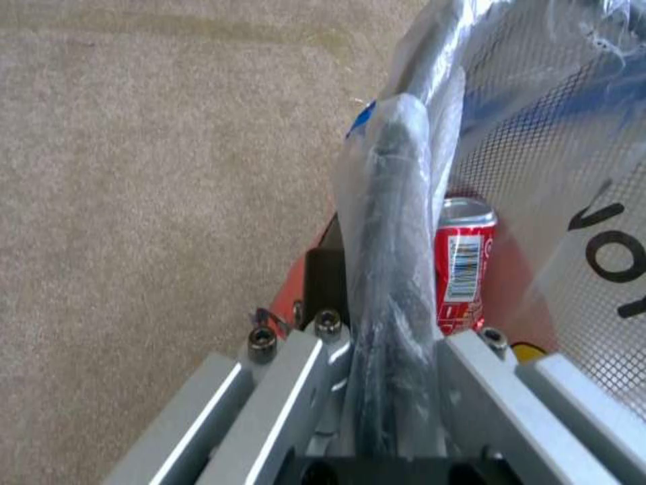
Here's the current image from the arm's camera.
**Question:** What's nearer the camera in this picture, the spot at [15, 98] or the spot at [124, 302]?
A) the spot at [15, 98]
B) the spot at [124, 302]
**Answer:** B

**Question:** What's the distance from my viewpoint to the spot at [56, 90]?
A) 1616 millimeters
B) 663 millimeters
C) 1035 millimeters
D) 424 millimeters
**Answer:** D

**Question:** What's the camera's distance to the spot at [130, 67]?
A) 671 millimeters
B) 332 millimeters
C) 472 millimeters
D) 953 millimeters
**Answer:** C

**Question:** The spot at [132, 372] — depth?
A) 320 millimeters
B) 148 millimeters
C) 69 millimeters
D) 691 millimeters
**Answer:** A

**Question:** Let me know the depth of the spot at [124, 106].
A) 203 millimeters
B) 2089 millimeters
C) 961 millimeters
D) 442 millimeters
**Answer:** D

**Question:** What's the camera's distance to the spot at [104, 215]?
A) 813 millimeters
B) 375 millimeters
**Answer:** B

**Question:** In three-dimensional space, how far apart are the spot at [132, 372] and the spot at [124, 302]?
A) 293 millimeters
B) 171 millimeters
C) 100 millimeters
D) 59 millimeters
**Answer:** D

